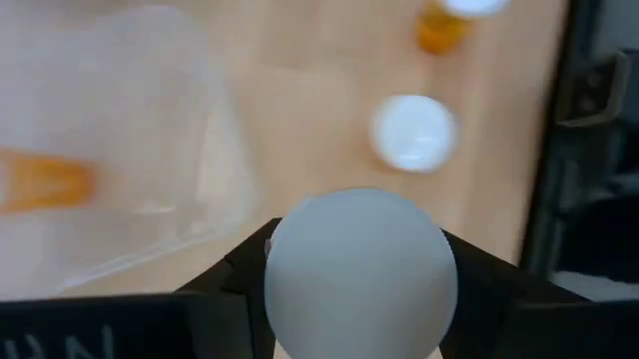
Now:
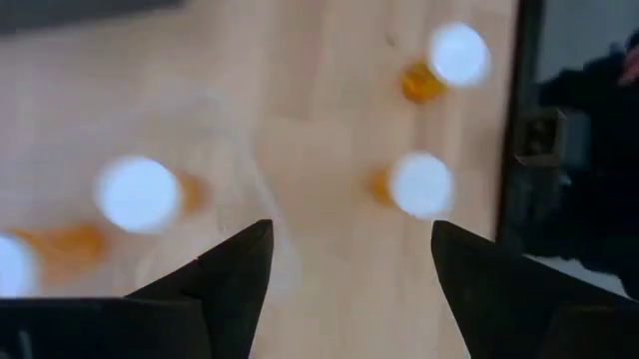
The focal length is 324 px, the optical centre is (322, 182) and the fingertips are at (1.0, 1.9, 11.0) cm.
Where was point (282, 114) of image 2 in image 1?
[272, 63]
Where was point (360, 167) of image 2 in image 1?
[359, 121]
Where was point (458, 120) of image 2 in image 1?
[485, 74]
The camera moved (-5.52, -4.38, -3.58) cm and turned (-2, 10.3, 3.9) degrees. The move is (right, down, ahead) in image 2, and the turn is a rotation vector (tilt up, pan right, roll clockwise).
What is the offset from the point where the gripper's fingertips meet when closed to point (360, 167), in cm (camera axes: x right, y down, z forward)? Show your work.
Same point in image 1: (359, 121)
Lens distortion: small
Without the rotation = (359, 121) rotated by (2, -10.3, -3.9) degrees = (296, 109)
Shift in x = 296 − 360 = -64 px
Pixels from centre = 296 − 322 = -26 px
Depth = (focal length × move right − pixels from centre × move ahead) / shift = (324 × (-5.52) − (-26) × (-3.58)) / (-64) = (-1788.48 − 93.08) / (-64) = -1881.56 / (-64) = 29.4 cm
Right of the camera = (x − centre x) × depth / focal length = (360 − 322) × 29.4 / 324 = 3.4 cm
Down from the camera = (y − centre y) × depth / focal length = (167 − 182) × 29.4 / 324 = -1.4 cm
From the fingertips = (right, down, depth) − fingertips = (3.4, -1.4, 29.4) − (1.0, 1.9, 11.0) = (2.4, -3.3, 18.4) cm
Would the fingertips close on that exact spot? no
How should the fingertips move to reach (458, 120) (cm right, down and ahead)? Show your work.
Same point in image 1: (485, 74)
Lens distortion: small
Without the rotation = (485, 74) rotated by (2, -10.3, -3.9) degrees = (411, 61)
Shift in y = 61 − 120 = -59 px
Pixels from centre = 61 − 182 = -121 px
Depth = (focal length × move down − pixels from centre × move ahead) / shift = (324 × (-4.38) − (-121) × (-3.58)) / (-59) = (-1419.12 − 433.18) / (-59) = -1852.3 / (-59) = 31.4 cm
Right of the camera ≈ 13.3 cm
Down from the camera ≈ -6.1 cm
From the fingertips = (right, down, depth) − fingertips = (13.3, -6.1, 31.4) − (1.0, 1.9, 11.0) = (12.3, -8.0, 20.4) cm
Would the fingertips close on that exact spot? no
